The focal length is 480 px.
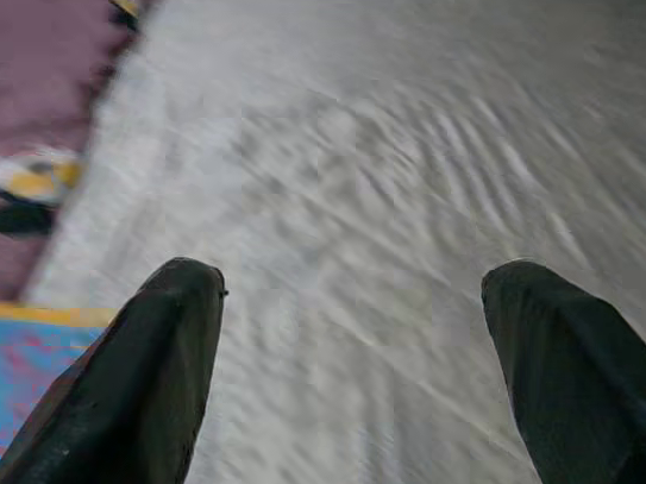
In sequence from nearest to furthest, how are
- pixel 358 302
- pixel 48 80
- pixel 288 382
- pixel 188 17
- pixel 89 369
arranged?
pixel 89 369, pixel 288 382, pixel 358 302, pixel 48 80, pixel 188 17

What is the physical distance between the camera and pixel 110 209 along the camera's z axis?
46.5 cm

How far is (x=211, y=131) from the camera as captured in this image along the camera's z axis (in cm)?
58.1

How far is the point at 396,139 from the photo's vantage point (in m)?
0.592

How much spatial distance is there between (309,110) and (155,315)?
0.592 metres

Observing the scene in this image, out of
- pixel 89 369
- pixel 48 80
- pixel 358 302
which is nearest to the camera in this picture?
pixel 89 369

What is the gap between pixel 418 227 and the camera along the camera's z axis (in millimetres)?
471

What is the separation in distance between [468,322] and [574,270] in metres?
0.131

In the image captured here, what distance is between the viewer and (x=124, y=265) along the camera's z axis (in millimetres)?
413

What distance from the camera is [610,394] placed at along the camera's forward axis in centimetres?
6.2

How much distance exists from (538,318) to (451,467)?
0.260 m

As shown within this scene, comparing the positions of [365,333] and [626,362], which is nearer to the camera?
[626,362]

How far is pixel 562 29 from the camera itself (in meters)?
0.953

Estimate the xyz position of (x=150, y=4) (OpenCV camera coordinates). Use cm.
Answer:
(-31.3, -43.2, 87.6)

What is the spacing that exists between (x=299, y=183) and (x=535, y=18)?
771 mm

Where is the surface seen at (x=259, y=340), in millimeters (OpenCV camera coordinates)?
(-47, 74, 363)

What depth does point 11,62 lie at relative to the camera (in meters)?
0.634

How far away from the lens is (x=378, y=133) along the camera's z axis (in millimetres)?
601

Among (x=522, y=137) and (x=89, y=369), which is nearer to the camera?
(x=89, y=369)

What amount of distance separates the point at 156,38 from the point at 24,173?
41.3cm

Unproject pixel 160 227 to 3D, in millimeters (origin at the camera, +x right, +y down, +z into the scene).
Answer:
(-152, -13, 451)

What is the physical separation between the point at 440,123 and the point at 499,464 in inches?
17.30

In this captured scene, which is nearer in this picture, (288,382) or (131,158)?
(288,382)
